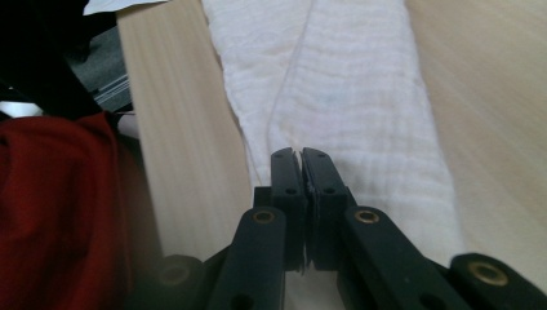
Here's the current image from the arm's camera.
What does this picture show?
A black two-fingered gripper is positioned over a white, crinkled cloth lying on a light wooden table, with red fabric at the left side.
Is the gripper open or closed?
Closed, or very nearly so
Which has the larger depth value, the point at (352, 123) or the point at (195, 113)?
point at (195, 113)
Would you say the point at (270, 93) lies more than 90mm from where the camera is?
Yes
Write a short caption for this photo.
A black gripper reaches over a white cloth on a pale wooden table.
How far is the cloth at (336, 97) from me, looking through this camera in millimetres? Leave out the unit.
136
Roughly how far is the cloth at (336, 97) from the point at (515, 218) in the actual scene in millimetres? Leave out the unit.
82
